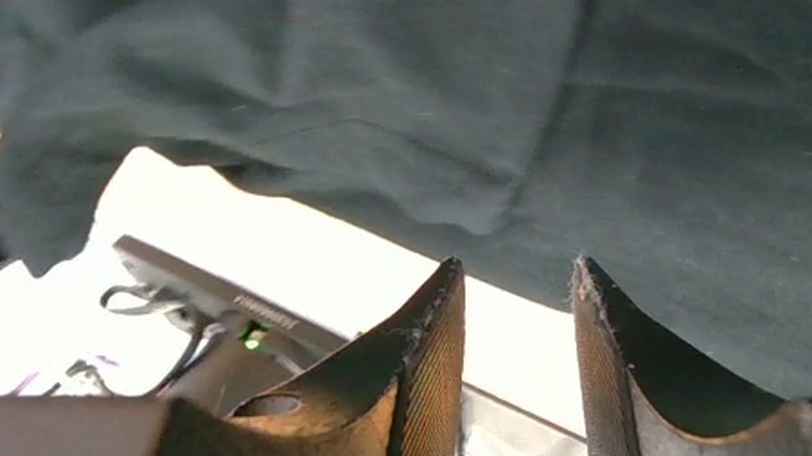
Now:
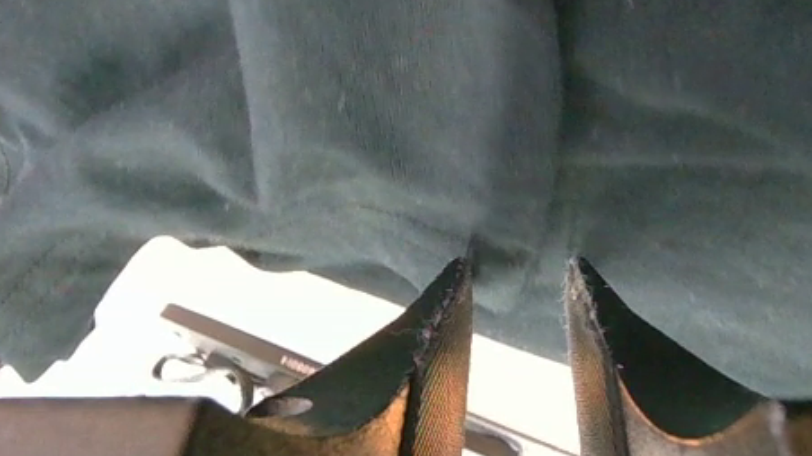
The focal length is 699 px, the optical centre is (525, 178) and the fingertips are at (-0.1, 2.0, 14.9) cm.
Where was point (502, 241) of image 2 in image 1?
[493, 163]
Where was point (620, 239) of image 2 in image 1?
[601, 171]
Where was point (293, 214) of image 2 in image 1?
[300, 122]
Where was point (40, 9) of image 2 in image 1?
out of view
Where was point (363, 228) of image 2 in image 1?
[361, 146]
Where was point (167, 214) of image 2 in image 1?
[180, 109]
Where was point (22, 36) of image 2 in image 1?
out of view
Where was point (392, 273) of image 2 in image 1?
[377, 198]
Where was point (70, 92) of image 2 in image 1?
out of view
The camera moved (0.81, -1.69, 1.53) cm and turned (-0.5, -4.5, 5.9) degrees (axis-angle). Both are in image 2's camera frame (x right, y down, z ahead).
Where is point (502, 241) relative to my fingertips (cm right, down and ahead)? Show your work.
Match in image 1: (493, 163)
Lens distortion: small
Corrected for the turn = (493, 163) rotated by (0.5, 4.5, -5.9) degrees = (546, 157)
Shift in y = 157 - 241 = -84 px
Pixels from centre = 157 - 178 = -21 px
Depth = (focal length · move down - pixels from centre · move ahead) / shift = (699 · (-1.69) - (-21) · 1.53) / (-84) = (-1181.31 - (-32.13)) / (-84) = -1149.18 / (-84) = 13.7 cm
Right of the camera = (x - centre x) · depth / focal length = (502 - 525) · 13.7 / 699 = -0.5 cm
Down from the camera = (y - centre y) · depth / focal length = (241 - 178) · 13.7 / 699 = 1.2 cm
Offset = (right, down, depth) - fingertips = (-0.5, 1.2, 13.7) - (-0.1, 2.0, 14.9) = (-0.4, -0.8, -1.2) cm
If I closed now, would that point be between the fingertips? maybe
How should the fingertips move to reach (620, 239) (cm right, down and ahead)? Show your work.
Match in image 1: (601, 171)
Lens distortion: small
Corrected for the turn = (601, 171) rotated by (0.5, 4.5, -5.9) degrees = (656, 154)
Shift in y = 154 - 239 = -85 px
Pixels from centre = 154 - 178 = -24 px
Depth = (focal length · move down - pixels from centre · move ahead) / shift = (699 · (-1.69) - (-24) · 1.53) / (-85) = (-1181.31 - (-36.72)) / (-85) = -1144.59 / (-85) = 13.5 cm
Right of the camera = (x - centre x) · depth / focal length = (620 - 525) · 13.5 / 699 = 1.8 cm
Down from the camera = (y - centre y) · depth / focal length = (239 - 178) · 13.5 / 699 = 1.2 cm
Offset = (right, down, depth) - fingertips = (1.8, 1.2, 13.5) - (-0.1, 2.0, 14.9) = (1.9, -0.8, -1.4) cm
If I closed now, would that point be between the fingertips? maybe
